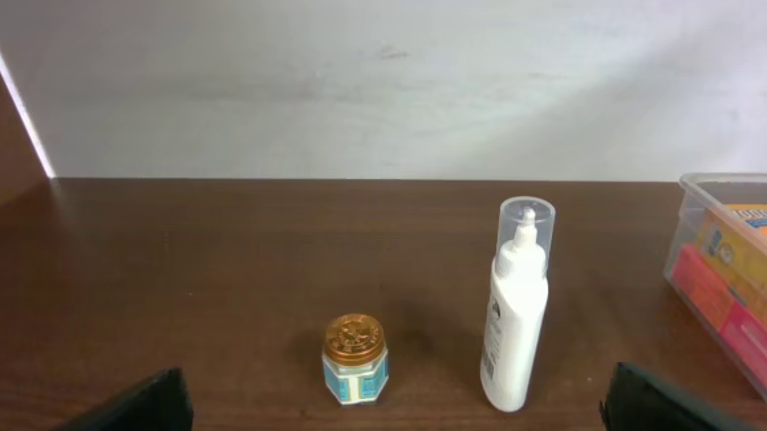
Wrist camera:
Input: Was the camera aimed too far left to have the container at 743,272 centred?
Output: yes
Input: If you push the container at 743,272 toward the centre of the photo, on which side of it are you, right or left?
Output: right
